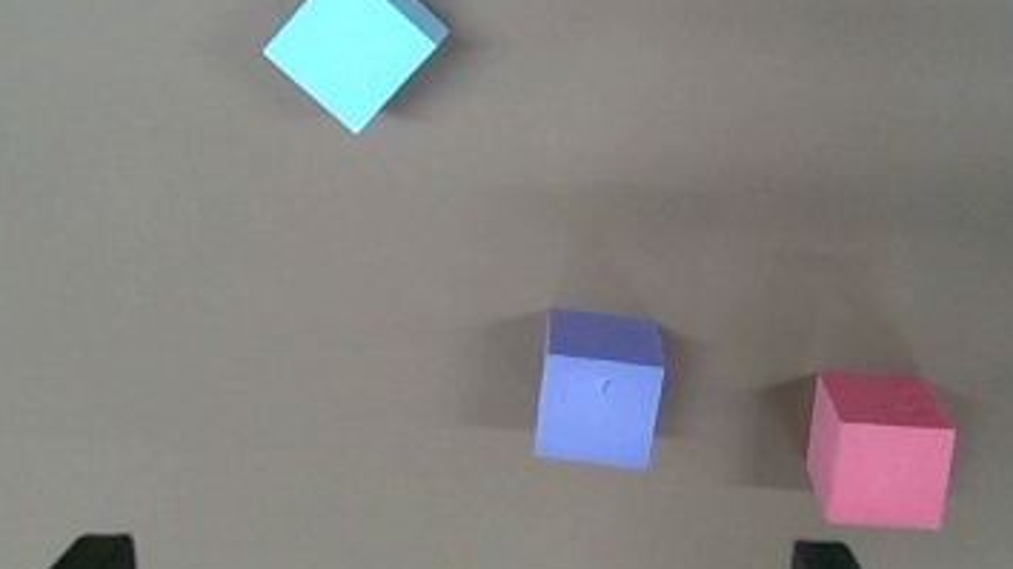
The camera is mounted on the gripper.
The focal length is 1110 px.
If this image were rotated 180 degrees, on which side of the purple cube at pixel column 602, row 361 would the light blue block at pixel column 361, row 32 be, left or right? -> right
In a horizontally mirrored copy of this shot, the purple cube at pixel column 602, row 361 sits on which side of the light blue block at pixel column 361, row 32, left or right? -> left
